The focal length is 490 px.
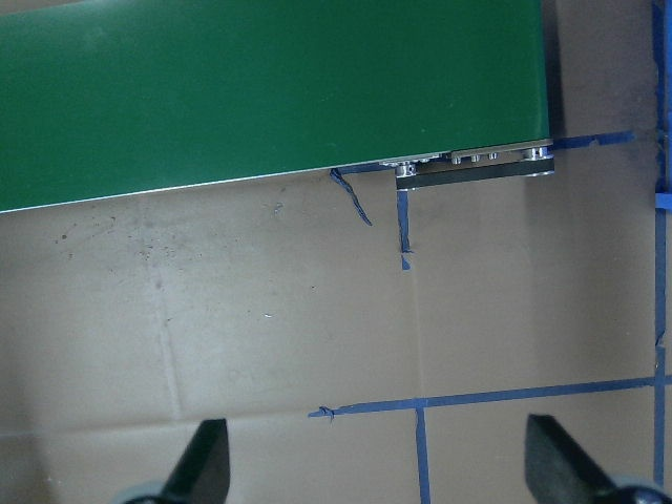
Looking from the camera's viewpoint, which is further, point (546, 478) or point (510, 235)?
point (510, 235)

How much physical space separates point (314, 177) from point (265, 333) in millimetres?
161

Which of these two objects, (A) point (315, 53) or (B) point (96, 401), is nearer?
(A) point (315, 53)

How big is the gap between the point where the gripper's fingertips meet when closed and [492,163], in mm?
283

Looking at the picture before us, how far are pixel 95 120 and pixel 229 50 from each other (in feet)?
0.399

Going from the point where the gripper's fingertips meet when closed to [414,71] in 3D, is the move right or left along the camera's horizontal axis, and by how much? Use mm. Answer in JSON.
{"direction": "right", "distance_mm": 47}

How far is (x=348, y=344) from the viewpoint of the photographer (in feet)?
1.595

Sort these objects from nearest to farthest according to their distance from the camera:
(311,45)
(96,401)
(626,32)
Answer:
1. (311,45)
2. (626,32)
3. (96,401)

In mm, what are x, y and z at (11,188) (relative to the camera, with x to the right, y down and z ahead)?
(-269, -52, 399)

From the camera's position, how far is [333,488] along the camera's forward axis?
20.12 inches

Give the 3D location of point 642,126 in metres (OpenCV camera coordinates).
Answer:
(0.277, -0.115, 0.443)

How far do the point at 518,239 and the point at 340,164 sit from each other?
195mm

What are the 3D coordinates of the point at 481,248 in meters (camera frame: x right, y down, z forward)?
(0.137, -0.004, 0.466)

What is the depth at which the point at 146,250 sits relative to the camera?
1.564ft

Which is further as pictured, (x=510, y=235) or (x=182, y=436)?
(x=182, y=436)

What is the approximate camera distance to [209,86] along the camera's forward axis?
0.383 m

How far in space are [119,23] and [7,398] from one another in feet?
1.298

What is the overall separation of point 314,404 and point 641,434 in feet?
1.088

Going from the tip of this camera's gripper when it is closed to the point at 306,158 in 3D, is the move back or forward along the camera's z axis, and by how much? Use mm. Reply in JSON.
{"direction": "forward", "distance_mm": 226}

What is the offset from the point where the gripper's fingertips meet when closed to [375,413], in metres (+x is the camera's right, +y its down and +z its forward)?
(0.026, 0.106, 0.336)

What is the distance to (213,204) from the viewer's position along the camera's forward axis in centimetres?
46.8

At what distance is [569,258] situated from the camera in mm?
465

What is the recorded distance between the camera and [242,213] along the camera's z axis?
0.468 meters

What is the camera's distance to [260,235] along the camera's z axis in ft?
1.546

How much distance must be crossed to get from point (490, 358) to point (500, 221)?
136mm

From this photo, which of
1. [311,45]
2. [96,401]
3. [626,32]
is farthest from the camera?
[96,401]

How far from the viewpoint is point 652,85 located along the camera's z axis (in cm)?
43.7
